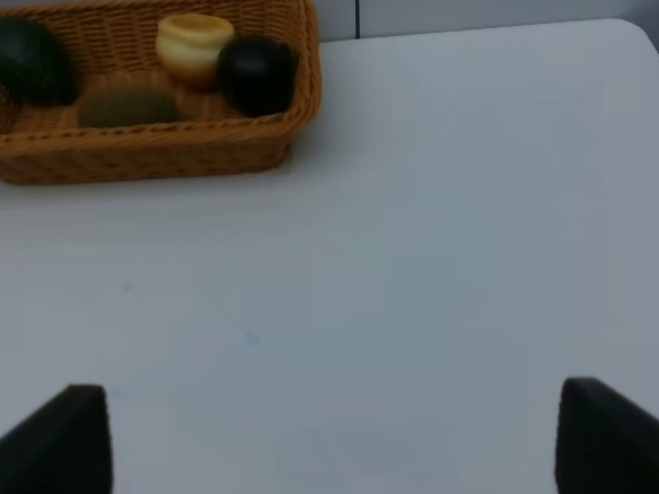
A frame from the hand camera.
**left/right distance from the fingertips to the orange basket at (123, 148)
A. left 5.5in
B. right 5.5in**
A

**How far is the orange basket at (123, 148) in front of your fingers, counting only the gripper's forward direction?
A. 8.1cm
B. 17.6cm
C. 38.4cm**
C

